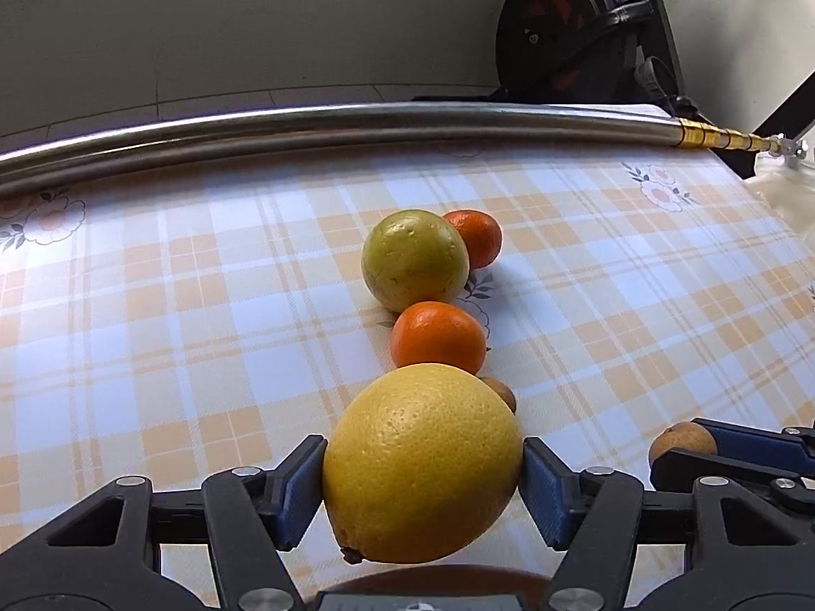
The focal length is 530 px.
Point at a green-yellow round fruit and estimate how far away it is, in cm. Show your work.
Location: (415, 260)
Opposite edges: (362, 272), (466, 245)
Size in the image = sqrt((466 - 362)**2 + (272 - 245)**2) = 107 px
Physical size ~ 4.7 cm
Depth = focal length * physical size / size in the image = 530 * 4.7 / 107 = 23.3 cm
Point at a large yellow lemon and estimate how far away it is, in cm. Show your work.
Location: (424, 445)
Opposite edges: (323, 463), (521, 463)
Size in the image = 521 - 323 = 198 px
Physical size ~ 4.9 cm
Depth = focal length * physical size / size in the image = 530 * 4.9 / 198 = 13.1 cm
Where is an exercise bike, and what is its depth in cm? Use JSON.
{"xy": [607, 9], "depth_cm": 92.3}
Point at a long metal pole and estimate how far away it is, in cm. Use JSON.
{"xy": [291, 129], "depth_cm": 29.9}
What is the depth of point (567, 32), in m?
1.04
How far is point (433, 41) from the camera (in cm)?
132.2
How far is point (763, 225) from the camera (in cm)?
40.8
